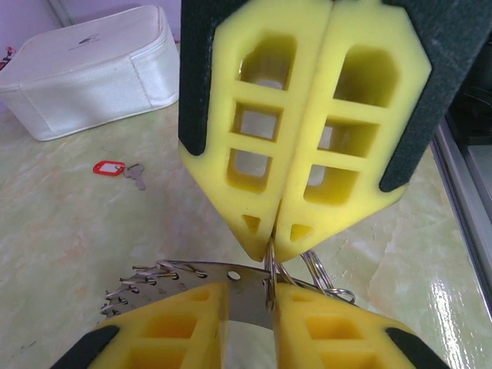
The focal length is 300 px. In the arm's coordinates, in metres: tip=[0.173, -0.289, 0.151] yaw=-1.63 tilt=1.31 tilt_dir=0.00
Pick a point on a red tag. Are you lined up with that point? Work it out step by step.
Red tag: at (108, 166)
Going straight down, the gripper lands at: (249, 278)
Gap right in the image ≈ -0.212 m
Gap up in the image ≈ 0.241 m
Image right, in the arm's axes = (cos(yaw), sin(yaw)) = (cos(-1.63), sin(-1.63)) = (-0.059, -0.998)
Image up, in the arm's axes = (-sin(yaw), cos(yaw)) = (0.998, -0.059)
Move = gap right × image right + gap up × image up = -0.212 × (-0.059, -0.998) + 0.241 × (0.998, -0.059) = (0.253, 0.197) m
Goal = tip + move = (0.173, -0.289) + (0.253, 0.197) = (0.426, -0.092) m
Length of the move = √(0.253² + 0.197²) = 0.321 m
Lined up (within 0.02 m)? 0.321 ≥ 0.02, so no
